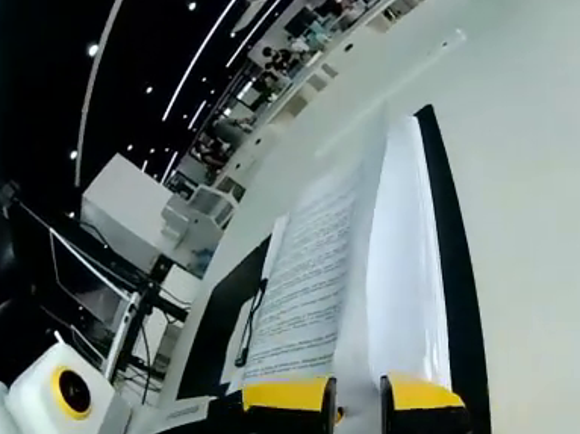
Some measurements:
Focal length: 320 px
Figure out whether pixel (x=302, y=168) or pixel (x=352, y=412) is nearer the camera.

pixel (x=352, y=412)

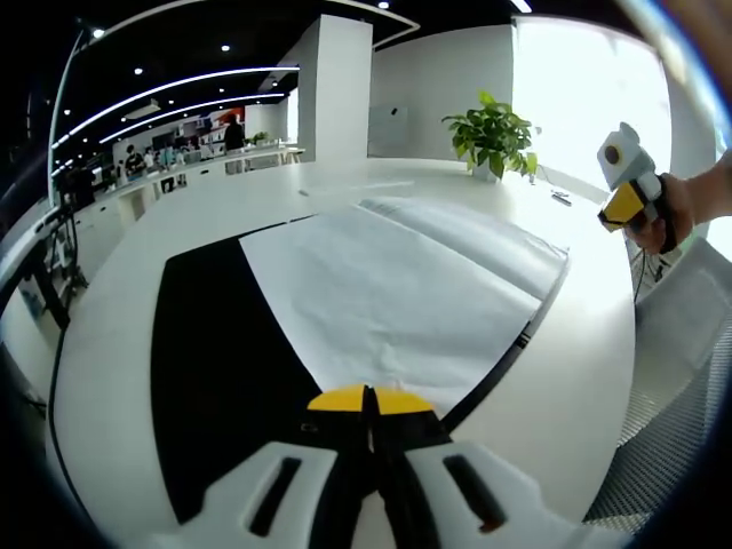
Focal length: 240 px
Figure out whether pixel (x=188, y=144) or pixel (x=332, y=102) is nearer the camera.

pixel (x=332, y=102)

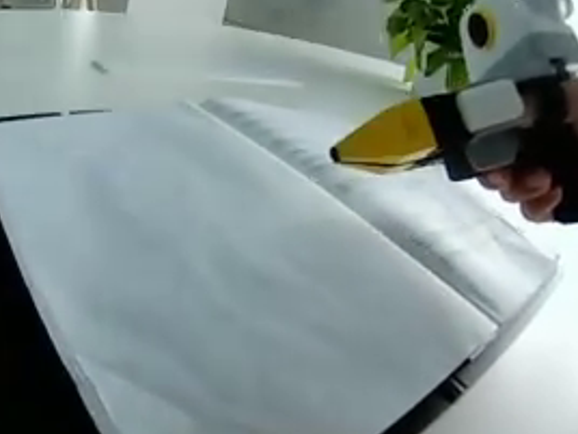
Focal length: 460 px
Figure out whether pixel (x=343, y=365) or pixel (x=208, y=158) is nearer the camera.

pixel (x=343, y=365)

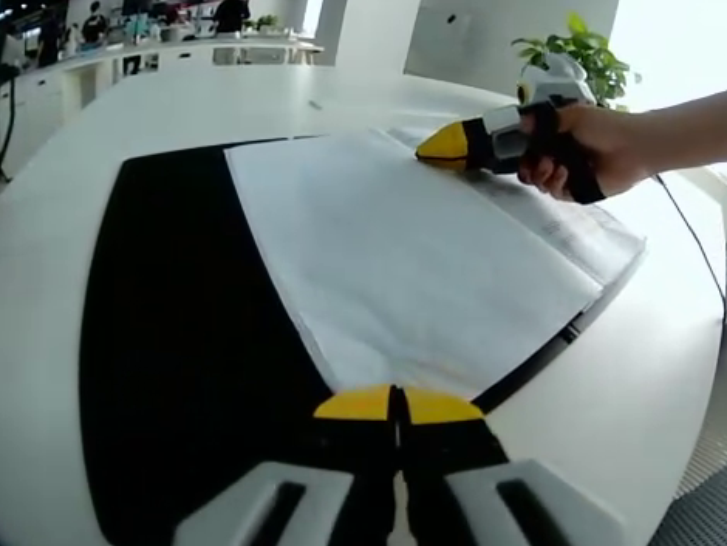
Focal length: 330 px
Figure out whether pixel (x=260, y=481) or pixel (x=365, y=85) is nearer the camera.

pixel (x=260, y=481)

